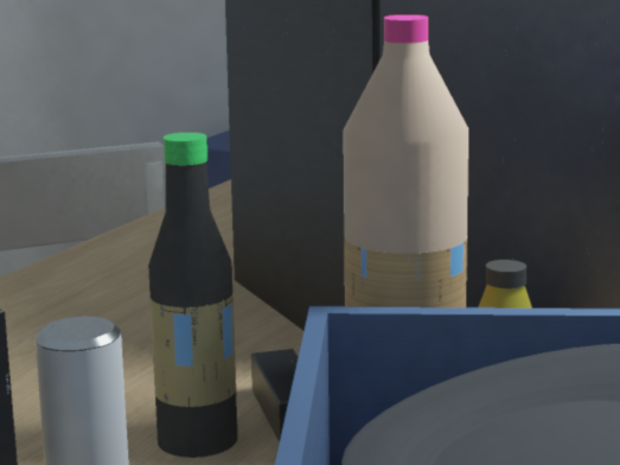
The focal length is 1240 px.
- Looking at this photo, is the bottle seen at (x=192, y=312) farther from the camera than the point at (x=596, y=300)?
a. Yes
b. No
- b
- Which is more close to camera, the point at (x=259, y=229) or the can seen at (x=83, y=426)?
a. the point at (x=259, y=229)
b. the can seen at (x=83, y=426)
- b
- How far is the bottle seen at (x=192, y=312) from the point at (x=69, y=222)?
a. 56.2cm
b. 118.4cm
- b
- Pick the farther one: the point at (x=324, y=246) or the plate seen at (x=544, y=426).
a. the point at (x=324, y=246)
b. the plate seen at (x=544, y=426)
- a
- What depth would a depth sensor at the camera report for the point at (x=612, y=244)?
a. 209.5cm
b. 110.0cm
- b
- Tell me if the point at (x=344, y=329) is farther away than the point at (x=69, y=222).
a. No
b. Yes
- a
